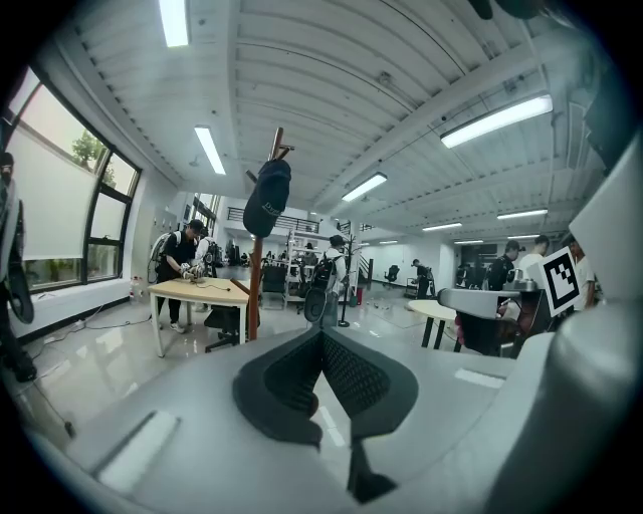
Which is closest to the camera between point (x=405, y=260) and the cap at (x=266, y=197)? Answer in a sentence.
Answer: The cap at (x=266, y=197) sits closer.
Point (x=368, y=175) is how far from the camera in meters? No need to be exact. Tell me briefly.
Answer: Around 2.5 m.
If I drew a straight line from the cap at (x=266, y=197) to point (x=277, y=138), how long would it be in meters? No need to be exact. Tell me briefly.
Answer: Around 0.3 m.
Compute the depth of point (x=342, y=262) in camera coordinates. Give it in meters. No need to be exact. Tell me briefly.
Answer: Roughly 2.0 m from the viewpoint.
